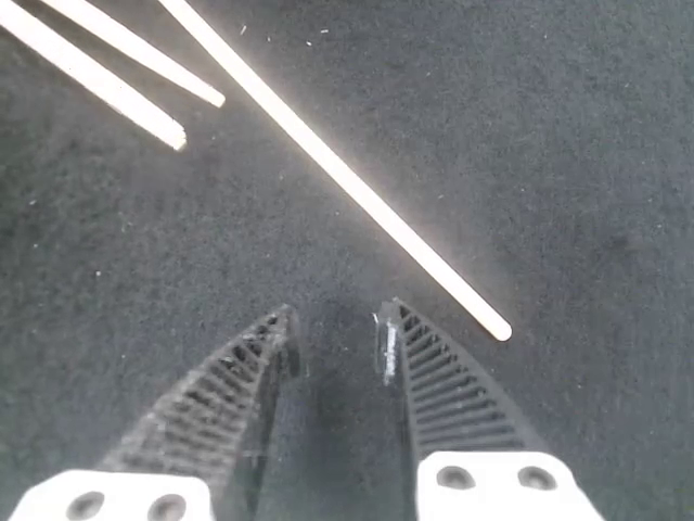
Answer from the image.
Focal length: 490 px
How far back from the lens is pixel 508,92? A rough figure will do.
Pixel 508,92 has a depth from the camera of 7 in.
How far back from the lens is pixel 341,70? A rough figure will do.
Pixel 341,70 has a depth from the camera of 7 in.
How far back from the lens is the lone stick near 335,167? A rough figure will do.
The lone stick near 335,167 has a depth from the camera of 6 in.
How far back from the lens is pixel 94,292? A rough figure will do.
Pixel 94,292 has a depth from the camera of 6 in.
How far back from the lens is pixel 151,91? A rough figure will do.
Pixel 151,91 has a depth from the camera of 6 in.
